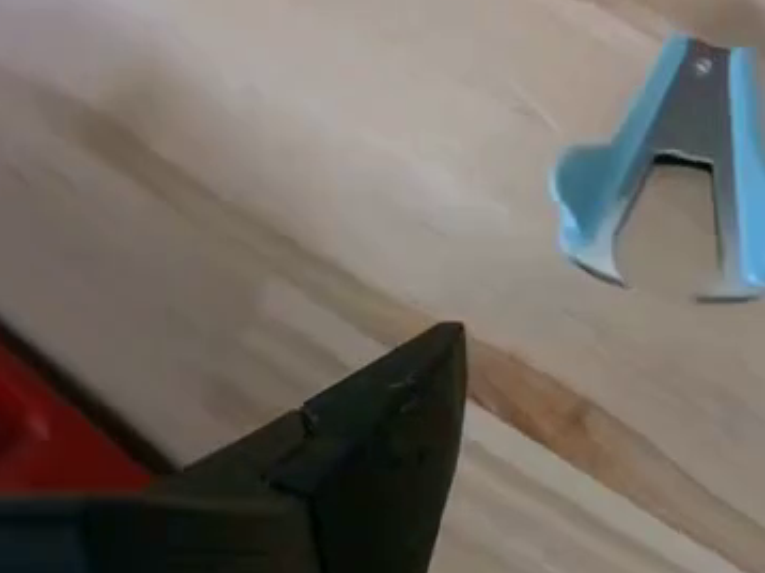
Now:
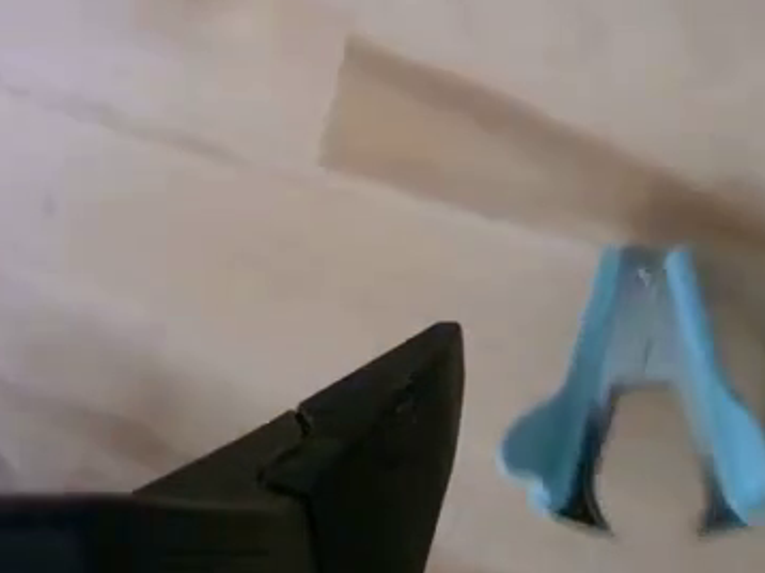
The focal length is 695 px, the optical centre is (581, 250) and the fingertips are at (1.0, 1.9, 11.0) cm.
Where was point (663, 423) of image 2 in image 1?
[693, 198]
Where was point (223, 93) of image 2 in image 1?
out of view
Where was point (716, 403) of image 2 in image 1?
[751, 186]
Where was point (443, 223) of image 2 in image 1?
out of view
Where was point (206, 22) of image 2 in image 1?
out of view
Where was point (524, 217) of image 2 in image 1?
out of view
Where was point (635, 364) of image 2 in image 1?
[680, 142]
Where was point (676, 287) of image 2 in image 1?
[733, 82]
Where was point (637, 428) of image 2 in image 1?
[668, 199]
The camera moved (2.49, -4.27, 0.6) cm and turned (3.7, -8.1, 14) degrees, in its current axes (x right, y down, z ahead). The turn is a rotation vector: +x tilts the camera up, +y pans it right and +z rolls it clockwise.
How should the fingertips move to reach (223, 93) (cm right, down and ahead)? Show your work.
In image 1: out of view, so can't triangulate
Estimated depth ≈ 17.5 cm
Right of the camera = (x - centre x) · depth / focal length = (223 - 581) · 17.5 / 695 = -9.0 cm
Down from the camera = (y - centre y) · depth / focal length = (93 - 250) · 17.5 / 695 = -4.0 cm
From the fingertips = (right, down, depth) - fingertips = (-9.0, -4.0, 17.5) - (1.0, 1.9, 11.0) = (-10.0, -5.9, 6.5) cm
Would closing now pinch that exact spot? no
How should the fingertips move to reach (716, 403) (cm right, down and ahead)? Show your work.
In image 1: (751, 186)
Lens distortion: small
Without the rotation = (751, 186) rotated by (-3.7, 8.1, -14) degrees = (841, 176)
Parallax in y = 176 - 403 = -227 px
Pixels from centre = 176 - 250 = -74 px
Depth = (focal length · move down - pixels from centre · move ahead) / parallax = (695 · (-4.27) - (-74) · 0.6) / (-227) = (-2967.65 - (-44.4)) / (-227) = -2923.25 / (-227) = 12.9 cm
Right of the camera = (x - centre x) · depth / focal length = (716 - 581) · 12.9 / 695 = 2.5 cm
Down from the camera = (y - centre y) · depth / focal length = (403 - 250) · 12.9 / 695 = 2.8 cm
From the fingertips = (right, down, depth) - fingertips = (2.5, 2.8, 12.9) - (1.0, 1.9, 11.0) = (1.5, 0.9, 1.9) cm
Would closing now pinch that exact spot? no
